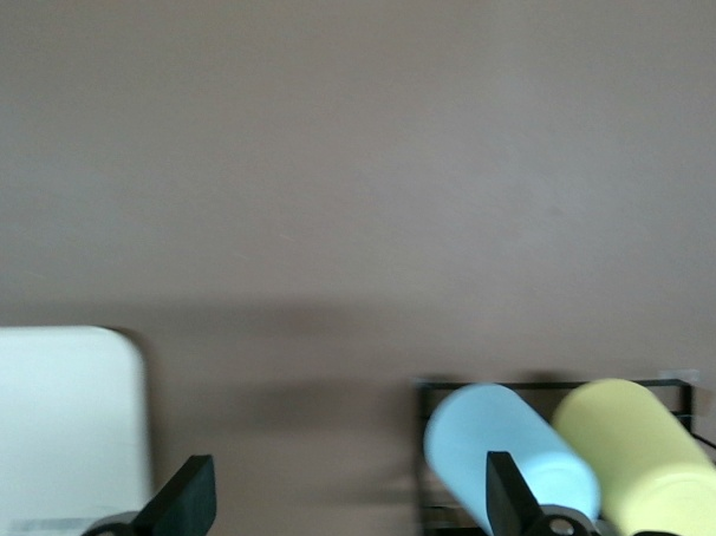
> How far forward along the approach axis does the light blue cup at x=485, y=418 sit relative to the gripper's fingertips?
Around 110 mm.
> If we only count the gripper's forward direction, how far is the yellow cup at x=659, y=481 from the fingertips?
Around 60 mm.
> In the wrist-mounted camera's picture, how far above or below the tool's aim does the yellow cup at x=659, y=481 appear?
40 mm down.
